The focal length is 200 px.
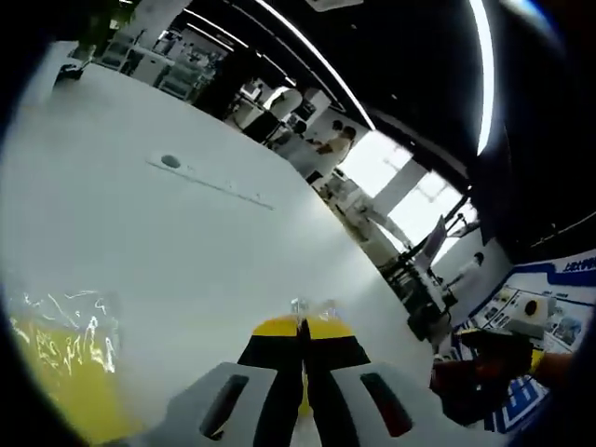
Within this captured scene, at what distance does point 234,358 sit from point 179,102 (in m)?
0.856

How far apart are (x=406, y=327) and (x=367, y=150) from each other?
217.71 inches

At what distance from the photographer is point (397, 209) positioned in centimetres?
445.2

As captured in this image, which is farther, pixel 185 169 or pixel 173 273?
pixel 185 169

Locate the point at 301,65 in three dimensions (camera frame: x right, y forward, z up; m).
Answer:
(-0.017, 4.486, 4.703)

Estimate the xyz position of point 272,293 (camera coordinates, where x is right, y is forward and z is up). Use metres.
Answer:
(-0.039, 0.249, -0.093)

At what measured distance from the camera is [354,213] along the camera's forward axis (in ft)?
15.730

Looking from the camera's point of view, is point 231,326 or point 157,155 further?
point 157,155

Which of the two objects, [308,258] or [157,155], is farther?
[308,258]

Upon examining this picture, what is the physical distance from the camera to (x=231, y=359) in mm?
139

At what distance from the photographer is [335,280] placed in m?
0.403

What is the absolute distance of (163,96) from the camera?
499 mm

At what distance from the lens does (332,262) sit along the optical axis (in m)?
0.469

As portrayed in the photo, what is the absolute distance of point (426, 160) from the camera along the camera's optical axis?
4.158 metres

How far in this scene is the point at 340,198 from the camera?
4.723 m

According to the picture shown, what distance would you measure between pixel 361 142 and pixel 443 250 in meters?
3.744

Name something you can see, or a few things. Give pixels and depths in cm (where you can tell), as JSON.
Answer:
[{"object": "white table", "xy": [186, 242], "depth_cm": 20.6}, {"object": "yellow silicone block", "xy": [65, 358]}, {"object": "small round port", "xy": [170, 161], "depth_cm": 29.1}]

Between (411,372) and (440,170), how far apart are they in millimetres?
5108
